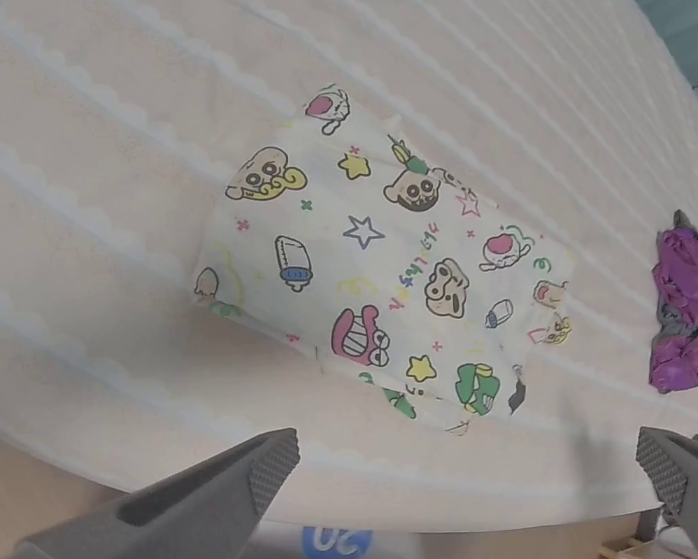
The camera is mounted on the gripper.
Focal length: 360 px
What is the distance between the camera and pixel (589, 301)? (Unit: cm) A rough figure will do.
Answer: 41
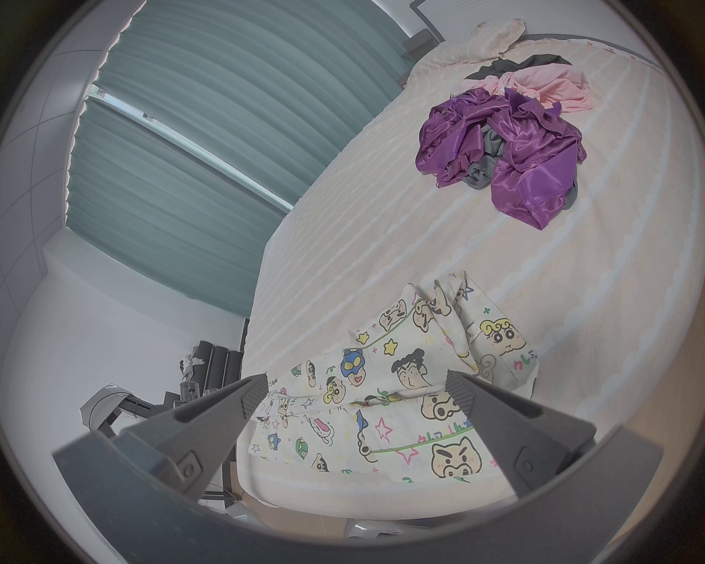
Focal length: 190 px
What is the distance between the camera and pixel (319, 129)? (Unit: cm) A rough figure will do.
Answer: 121
